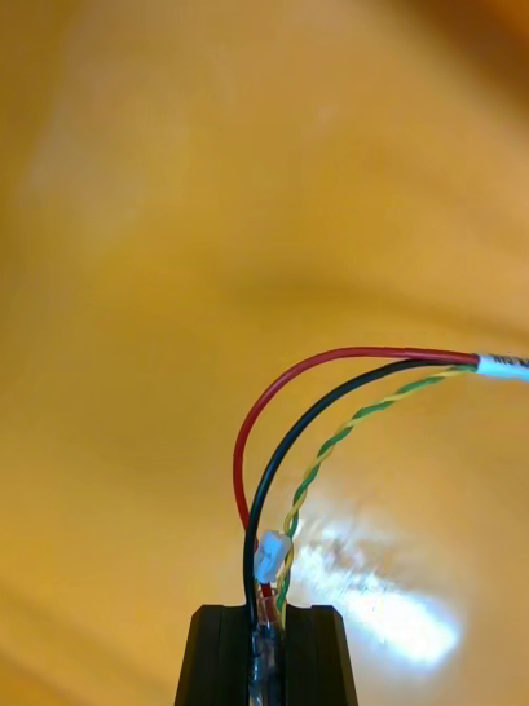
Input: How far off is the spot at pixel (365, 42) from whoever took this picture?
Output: ~106 mm
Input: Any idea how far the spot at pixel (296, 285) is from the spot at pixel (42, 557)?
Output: ~136 mm
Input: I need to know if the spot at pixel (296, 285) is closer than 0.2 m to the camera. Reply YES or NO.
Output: YES
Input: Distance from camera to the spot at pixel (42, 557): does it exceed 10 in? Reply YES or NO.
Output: NO
